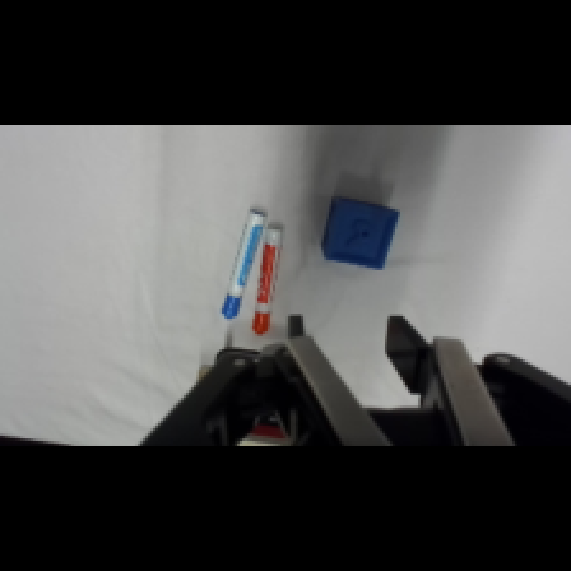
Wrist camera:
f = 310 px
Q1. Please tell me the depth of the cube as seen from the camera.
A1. About 26.8 cm

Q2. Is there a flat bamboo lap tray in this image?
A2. No

